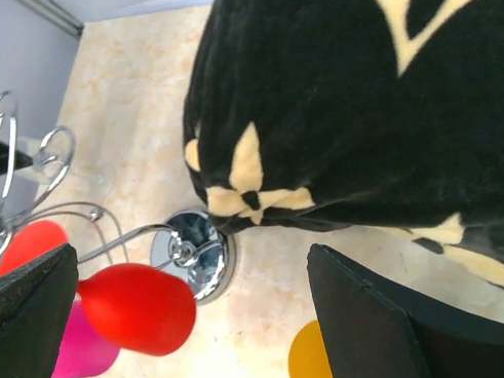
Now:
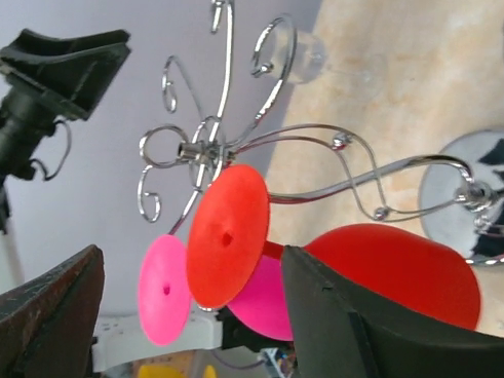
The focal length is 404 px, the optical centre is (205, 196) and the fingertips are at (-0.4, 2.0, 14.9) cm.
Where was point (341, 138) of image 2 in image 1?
[96, 212]
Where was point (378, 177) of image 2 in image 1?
[123, 242]
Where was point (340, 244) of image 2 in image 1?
[113, 279]
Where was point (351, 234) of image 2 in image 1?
[117, 268]
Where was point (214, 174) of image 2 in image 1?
[3, 243]
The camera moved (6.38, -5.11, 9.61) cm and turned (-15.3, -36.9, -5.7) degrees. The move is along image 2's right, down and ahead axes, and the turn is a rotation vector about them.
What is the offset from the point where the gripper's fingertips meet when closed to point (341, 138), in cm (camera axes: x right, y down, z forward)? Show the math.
Match in image 1: (96, 212)
Lens distortion: small
Corrected for the turn = (96, 212) rotated by (15.3, 36.9, 5.7) degrees = (374, 99)
Disparity in y = 99 − 138 = -39 px
Pixels from centre = 99 − 196 = -97 px
Depth = (focal length × move down − pixels from centre × move ahead) / disparity = (404 × (-5.11) − (-97) × 9.61) / (-39) = (-2064.44 − (-932.17)) / (-39) = -1132.27 / (-39) = 29.0 cm
Right of the camera = (x − centre x) × depth / focal length = (341 − 205) × 29.0 / 404 = 9.8 cm
Down from the camera = (y − centre y) × depth / focal length = (138 − 196) × 29.0 / 404 = -4.2 cm
Offset = (right, down, depth) − fingertips = (9.8, -4.2, 29.0) − (-0.4, 2.0, 14.9) = (10.2, -6.2, 14.1) cm
Between the fingers? no
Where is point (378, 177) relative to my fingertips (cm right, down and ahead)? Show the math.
Match in image 1: (123, 242)
Lens distortion: small
Corrected for the turn = (123, 242) rotated by (15.3, 36.9, 5.7) degrees = (400, 134)
Disparity in y = 134 − 177 = -43 px
Pixels from centre = 134 − 196 = -62 px
Depth = (focal length × move down − pixels from centre × move ahead) / disparity = (404 × (-5.11) − (-62) × 9.61) / (-43) = (-2064.44 − (-595.82)) / (-43) = -1468.62 / (-43) = 34.2 cm
Right of the camera = (x − centre x) × depth / focal length = (378 − 205) × 34.2 / 404 = 14.6 cm
Down from the camera = (y − centre y) × depth / focal length = (177 − 196) × 34.2 / 404 = -1.6 cm
Offset = (right, down, depth) − fingertips = (14.6, -1.6, 34.2) − (-0.4, 2.0, 14.9) = (15.0, -3.6, 19.3) cm
Between the fingers? no
